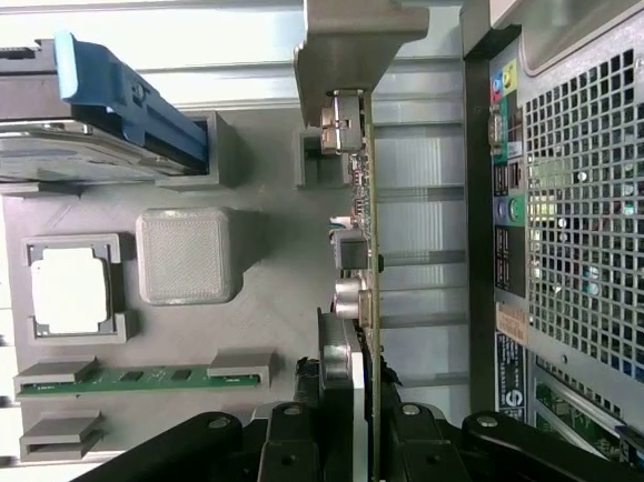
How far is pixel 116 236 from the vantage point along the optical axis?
0.256m

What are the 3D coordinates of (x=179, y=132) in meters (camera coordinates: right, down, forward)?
(-0.061, -0.047, 0.189)

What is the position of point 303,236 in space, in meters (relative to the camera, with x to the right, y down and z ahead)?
(-0.012, -0.003, 0.269)

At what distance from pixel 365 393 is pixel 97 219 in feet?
0.710

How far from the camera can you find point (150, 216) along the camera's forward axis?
128 mm

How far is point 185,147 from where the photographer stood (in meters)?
0.199

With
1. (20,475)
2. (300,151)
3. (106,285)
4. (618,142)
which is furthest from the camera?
(20,475)

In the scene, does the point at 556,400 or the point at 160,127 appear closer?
the point at 160,127

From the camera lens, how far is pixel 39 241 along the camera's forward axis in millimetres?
255

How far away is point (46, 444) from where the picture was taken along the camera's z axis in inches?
10.08

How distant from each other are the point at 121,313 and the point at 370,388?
194mm

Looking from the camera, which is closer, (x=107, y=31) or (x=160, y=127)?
(x=160, y=127)

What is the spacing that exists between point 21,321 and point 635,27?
335 millimetres

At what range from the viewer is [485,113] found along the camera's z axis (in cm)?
25.2

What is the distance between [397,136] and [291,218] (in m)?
0.083

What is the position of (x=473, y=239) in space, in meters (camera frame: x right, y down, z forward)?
(0.089, -0.001, 0.258)

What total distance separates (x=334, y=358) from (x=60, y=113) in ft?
0.321

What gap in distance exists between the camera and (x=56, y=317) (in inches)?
9.98

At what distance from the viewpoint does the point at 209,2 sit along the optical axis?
10.45 inches

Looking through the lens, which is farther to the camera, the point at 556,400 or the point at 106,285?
the point at 106,285

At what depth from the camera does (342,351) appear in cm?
12.2

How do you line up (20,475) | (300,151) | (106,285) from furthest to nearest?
(20,475)
(106,285)
(300,151)

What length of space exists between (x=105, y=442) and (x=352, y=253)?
0.784ft
